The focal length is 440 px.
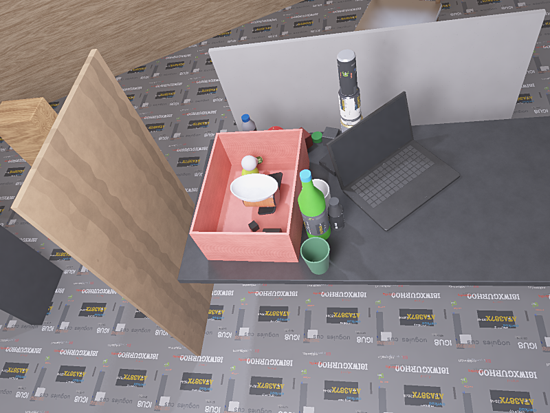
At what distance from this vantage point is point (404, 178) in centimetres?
143.2

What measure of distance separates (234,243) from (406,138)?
69.2 centimetres

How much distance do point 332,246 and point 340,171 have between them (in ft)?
0.805

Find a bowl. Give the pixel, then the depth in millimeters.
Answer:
[254,187], 1405 millimeters

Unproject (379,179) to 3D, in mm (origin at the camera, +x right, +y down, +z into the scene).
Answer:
(345, -88, 1448)

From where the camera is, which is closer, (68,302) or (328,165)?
(328,165)

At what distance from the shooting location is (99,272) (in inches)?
55.42

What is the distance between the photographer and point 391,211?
1373mm

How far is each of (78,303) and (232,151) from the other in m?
1.548

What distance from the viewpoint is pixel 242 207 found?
1.512 meters

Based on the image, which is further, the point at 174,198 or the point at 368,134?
the point at 174,198

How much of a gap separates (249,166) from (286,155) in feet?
0.502

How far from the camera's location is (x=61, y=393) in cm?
222.4

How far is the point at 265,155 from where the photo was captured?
1558mm

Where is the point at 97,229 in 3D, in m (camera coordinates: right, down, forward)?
(-0.571, 0.074, 1.408)

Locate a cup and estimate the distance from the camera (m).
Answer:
[315, 254], 1.331 m

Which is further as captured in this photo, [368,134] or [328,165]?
[328,165]

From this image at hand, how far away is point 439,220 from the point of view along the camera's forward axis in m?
1.335

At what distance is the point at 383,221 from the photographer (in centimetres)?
135.9

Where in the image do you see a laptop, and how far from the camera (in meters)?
(388, 165), 1.474 meters

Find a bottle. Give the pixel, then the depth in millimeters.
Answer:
(335, 214), 1311 millimeters
